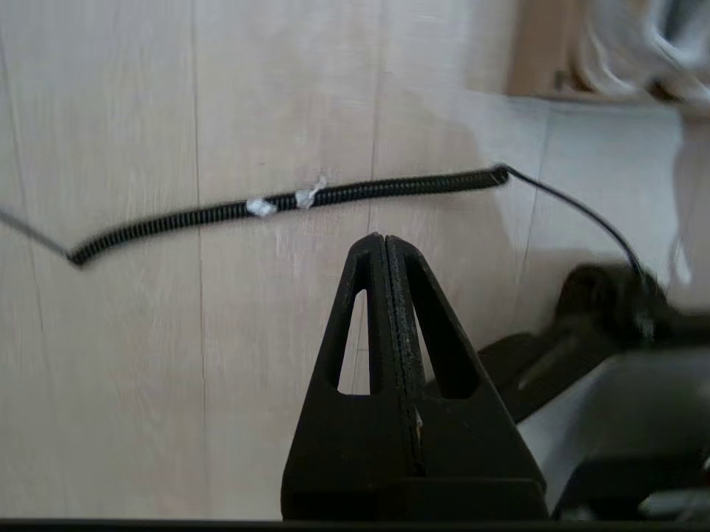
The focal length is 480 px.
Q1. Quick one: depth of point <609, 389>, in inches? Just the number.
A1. 16.0

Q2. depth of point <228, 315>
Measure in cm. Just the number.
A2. 62.7

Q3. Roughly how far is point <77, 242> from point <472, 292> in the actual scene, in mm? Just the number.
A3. 506

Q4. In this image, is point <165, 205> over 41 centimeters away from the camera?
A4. Yes

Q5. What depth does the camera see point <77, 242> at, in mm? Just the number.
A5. 584

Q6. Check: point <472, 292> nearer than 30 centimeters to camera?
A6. No

